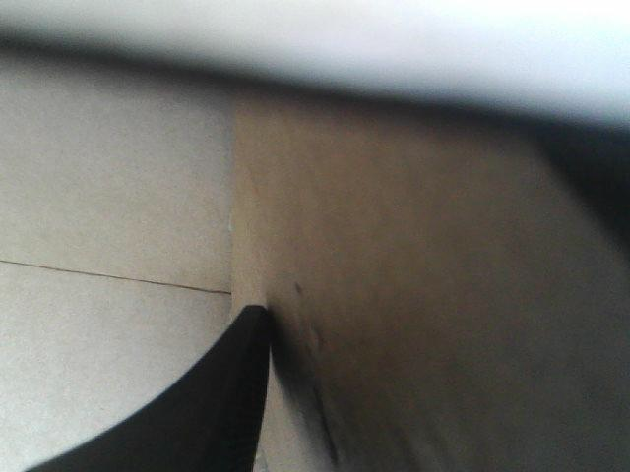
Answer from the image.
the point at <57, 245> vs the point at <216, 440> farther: point at <57, 245>
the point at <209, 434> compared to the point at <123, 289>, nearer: point at <209, 434>
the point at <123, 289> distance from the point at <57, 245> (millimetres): 46
